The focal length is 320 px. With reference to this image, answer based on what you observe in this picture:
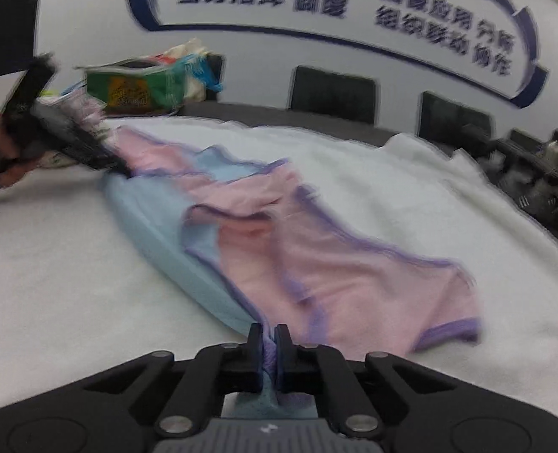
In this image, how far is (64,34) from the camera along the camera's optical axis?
2.016 m

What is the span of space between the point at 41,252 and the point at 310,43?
104.02 inches

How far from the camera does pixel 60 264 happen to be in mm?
204

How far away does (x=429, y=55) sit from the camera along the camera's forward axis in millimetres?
2269

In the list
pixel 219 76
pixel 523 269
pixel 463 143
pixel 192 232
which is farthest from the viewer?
pixel 219 76

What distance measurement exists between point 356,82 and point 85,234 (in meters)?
1.689

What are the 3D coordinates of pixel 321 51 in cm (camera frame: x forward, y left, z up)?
(233.9, -35.2, 145.9)

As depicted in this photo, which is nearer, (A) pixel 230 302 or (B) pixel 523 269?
(A) pixel 230 302

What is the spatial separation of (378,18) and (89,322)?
112.60 inches

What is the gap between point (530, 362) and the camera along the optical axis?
0.168 m

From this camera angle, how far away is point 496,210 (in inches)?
16.70

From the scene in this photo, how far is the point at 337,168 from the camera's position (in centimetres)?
48.6

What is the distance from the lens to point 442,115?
1.448m

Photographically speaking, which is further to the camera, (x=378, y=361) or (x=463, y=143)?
(x=463, y=143)

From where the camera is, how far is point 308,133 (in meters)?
0.637

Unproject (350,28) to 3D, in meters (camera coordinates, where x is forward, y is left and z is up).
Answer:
(2.227, -0.594, 1.658)

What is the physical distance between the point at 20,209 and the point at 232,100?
8.233ft

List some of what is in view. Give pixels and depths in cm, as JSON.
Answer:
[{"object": "green bag", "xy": [130, 86], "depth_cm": 69.5}, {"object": "white fluffy blanket", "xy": [37, 273], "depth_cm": 18.9}]
